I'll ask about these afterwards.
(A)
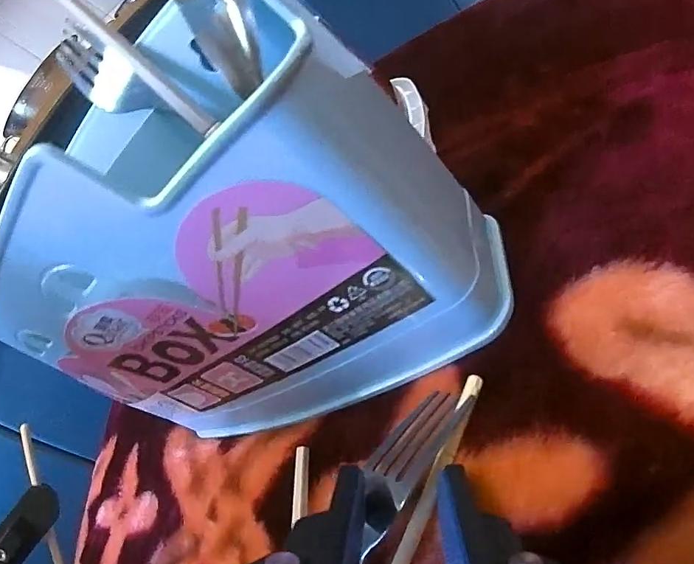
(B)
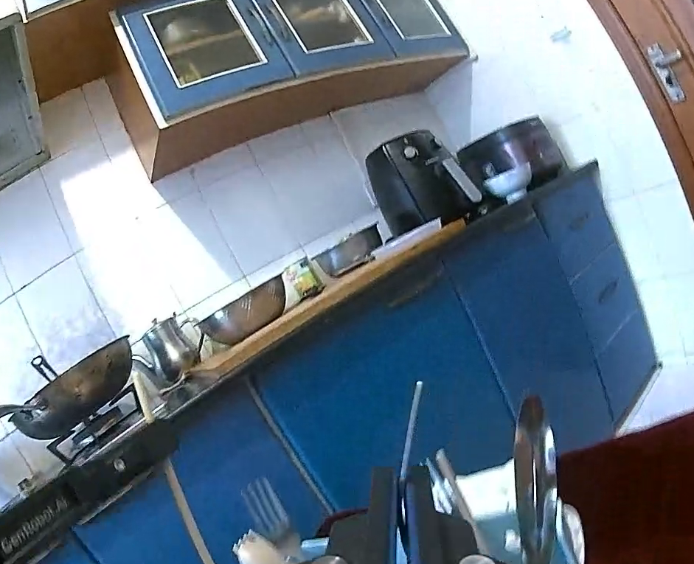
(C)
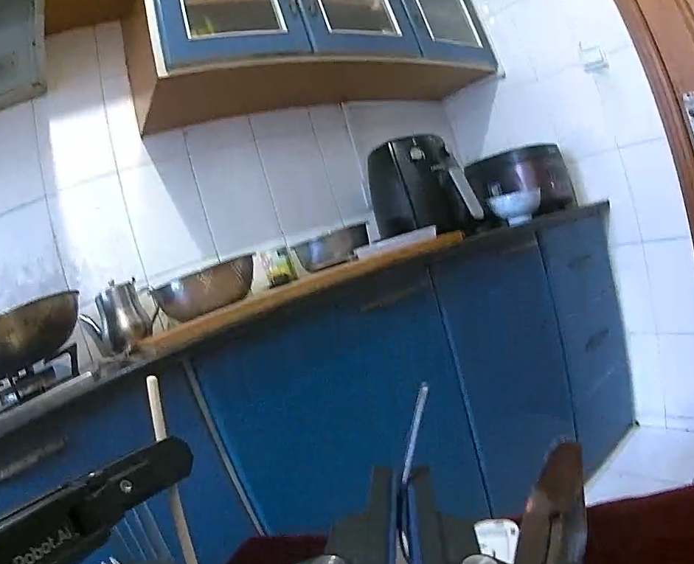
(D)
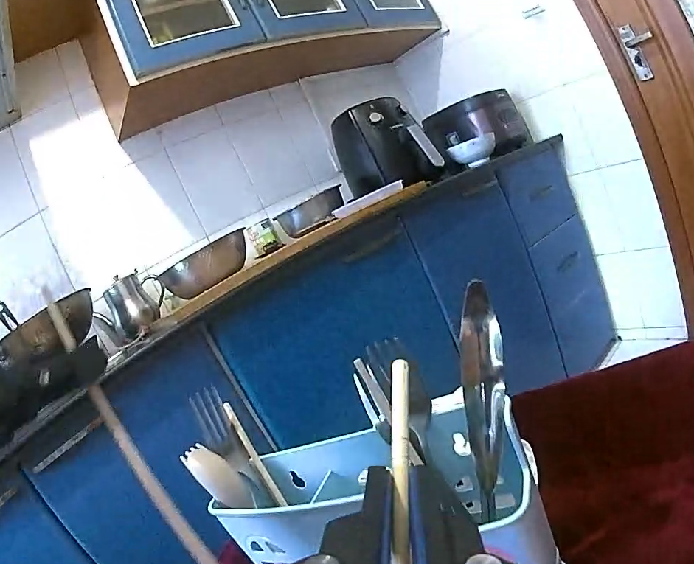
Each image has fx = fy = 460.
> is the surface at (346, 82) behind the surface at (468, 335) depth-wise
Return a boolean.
True
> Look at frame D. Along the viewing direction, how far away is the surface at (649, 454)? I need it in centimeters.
28.4 centimetres
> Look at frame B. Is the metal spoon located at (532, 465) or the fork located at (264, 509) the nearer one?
The metal spoon
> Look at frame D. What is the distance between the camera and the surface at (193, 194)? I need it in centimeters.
125.7 centimetres
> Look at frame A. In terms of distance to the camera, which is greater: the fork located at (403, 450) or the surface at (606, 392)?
The fork located at (403, 450)
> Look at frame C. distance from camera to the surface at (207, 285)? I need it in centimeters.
76.9 centimetres
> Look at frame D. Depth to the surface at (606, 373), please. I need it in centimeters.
42.3 centimetres
